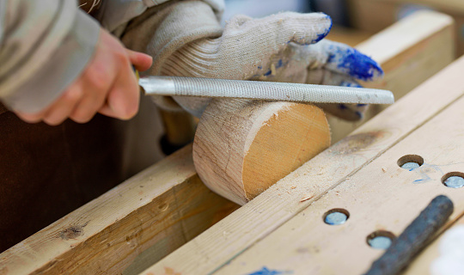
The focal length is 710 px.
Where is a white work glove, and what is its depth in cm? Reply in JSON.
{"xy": [274, 57], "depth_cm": 60.6}
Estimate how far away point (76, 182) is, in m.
0.703
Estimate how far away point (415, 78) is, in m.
0.810
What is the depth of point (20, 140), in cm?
62.3
